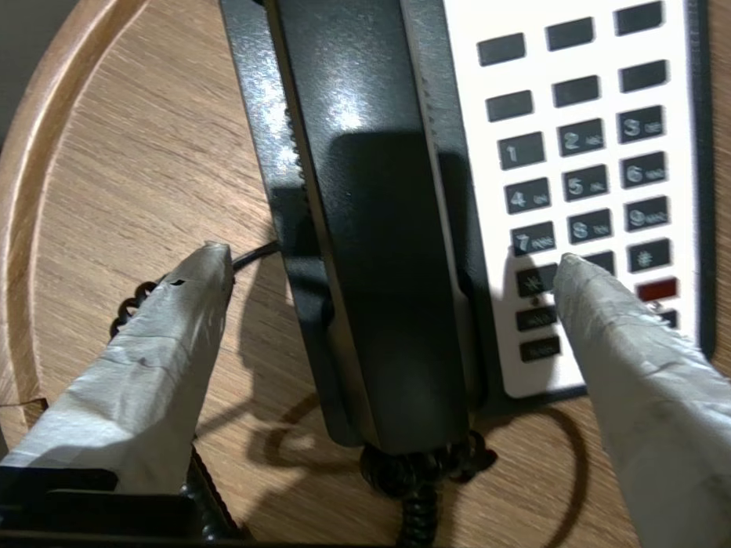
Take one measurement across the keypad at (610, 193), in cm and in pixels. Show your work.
Actual span ≈ 7.7 cm
Endpoints: (473, 200), (698, 189)
Span in pixels = √((698 − 473)² + (200 − 189)²) = 225 px
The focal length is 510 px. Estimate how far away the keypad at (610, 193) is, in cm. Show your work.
Distance from the camera = focal length × actual span / span in pixels = 510 × 7.7 / 225 = 17.5 cm
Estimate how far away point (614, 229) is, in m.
0.179
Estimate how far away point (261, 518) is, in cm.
24.3
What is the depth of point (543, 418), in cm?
24.5
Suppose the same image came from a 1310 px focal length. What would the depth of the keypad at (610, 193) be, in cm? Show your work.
Distance from the camera = focal length × actual span / span in pixels = 1310 × 7.7 / 225 = 44.8 cm
